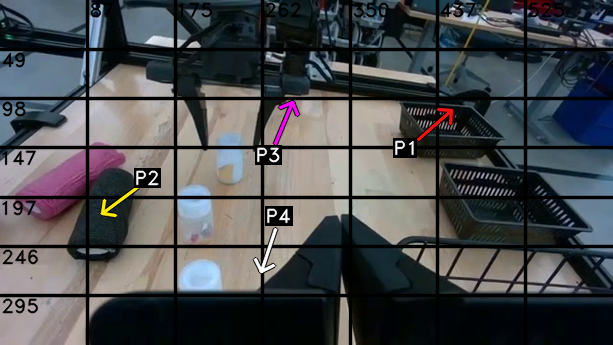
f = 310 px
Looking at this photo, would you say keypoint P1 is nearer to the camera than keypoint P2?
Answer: no
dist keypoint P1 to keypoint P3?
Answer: 30.6cm
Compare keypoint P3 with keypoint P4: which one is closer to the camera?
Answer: keypoint P4
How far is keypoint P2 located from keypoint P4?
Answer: 16.8cm
